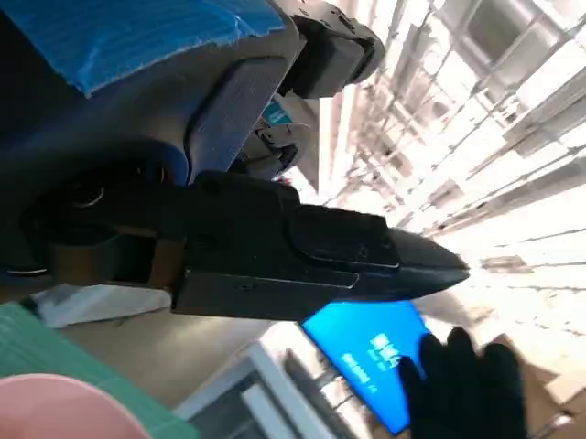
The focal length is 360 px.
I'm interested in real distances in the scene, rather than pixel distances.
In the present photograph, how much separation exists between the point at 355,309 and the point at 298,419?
36.5 centimetres

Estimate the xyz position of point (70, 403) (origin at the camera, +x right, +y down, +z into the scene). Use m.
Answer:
(-0.163, 0.134, 0.262)

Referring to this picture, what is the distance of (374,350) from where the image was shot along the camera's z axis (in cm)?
116.3

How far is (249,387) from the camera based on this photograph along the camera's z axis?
1.025 m

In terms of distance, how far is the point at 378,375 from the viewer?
1.167 meters

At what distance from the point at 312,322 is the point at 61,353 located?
80.5 cm

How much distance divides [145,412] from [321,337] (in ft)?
2.402

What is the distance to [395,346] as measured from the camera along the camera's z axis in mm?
1179

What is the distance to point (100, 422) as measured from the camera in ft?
0.920

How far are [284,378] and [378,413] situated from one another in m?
0.399

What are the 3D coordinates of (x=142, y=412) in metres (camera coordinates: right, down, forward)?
(-0.192, 0.245, 0.458)

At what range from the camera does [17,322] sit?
372 mm

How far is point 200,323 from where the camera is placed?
279.8 centimetres

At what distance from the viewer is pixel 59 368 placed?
383mm

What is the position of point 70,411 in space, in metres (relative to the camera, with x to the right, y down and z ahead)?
(-0.164, 0.141, 0.264)

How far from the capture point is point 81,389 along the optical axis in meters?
0.266
